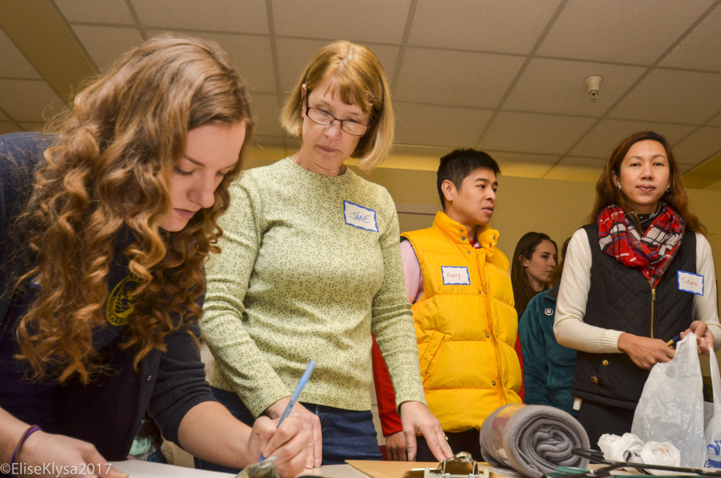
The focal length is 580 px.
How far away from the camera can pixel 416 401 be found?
118 cm

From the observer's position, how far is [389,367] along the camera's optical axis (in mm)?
1284

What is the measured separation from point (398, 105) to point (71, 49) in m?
1.98

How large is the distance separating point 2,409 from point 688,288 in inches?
65.6

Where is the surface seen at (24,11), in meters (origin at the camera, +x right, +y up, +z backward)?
(-1.71, 1.16, -2.96)

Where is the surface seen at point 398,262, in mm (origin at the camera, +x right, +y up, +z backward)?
(91, -56, -1380)

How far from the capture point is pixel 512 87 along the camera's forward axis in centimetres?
360

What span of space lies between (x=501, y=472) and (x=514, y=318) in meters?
1.08

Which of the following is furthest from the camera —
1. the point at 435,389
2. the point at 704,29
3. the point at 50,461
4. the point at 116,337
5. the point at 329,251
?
the point at 704,29

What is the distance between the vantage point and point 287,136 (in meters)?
4.52

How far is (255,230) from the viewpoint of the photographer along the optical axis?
1.16m

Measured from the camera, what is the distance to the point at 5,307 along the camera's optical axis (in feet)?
2.45

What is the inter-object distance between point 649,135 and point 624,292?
0.59 metres

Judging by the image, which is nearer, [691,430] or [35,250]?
[35,250]

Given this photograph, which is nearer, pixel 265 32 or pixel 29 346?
pixel 29 346

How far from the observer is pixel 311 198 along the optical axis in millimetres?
1255

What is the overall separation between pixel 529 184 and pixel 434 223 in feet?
10.4

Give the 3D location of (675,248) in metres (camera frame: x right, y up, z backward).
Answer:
(0.92, -0.03, -1.70)

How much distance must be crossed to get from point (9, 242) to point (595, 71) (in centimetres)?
330

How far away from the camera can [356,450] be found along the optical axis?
110cm

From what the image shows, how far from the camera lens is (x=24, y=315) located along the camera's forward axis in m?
0.76

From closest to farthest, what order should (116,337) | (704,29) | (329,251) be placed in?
1. (116,337)
2. (329,251)
3. (704,29)

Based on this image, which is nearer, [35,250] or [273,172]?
[35,250]
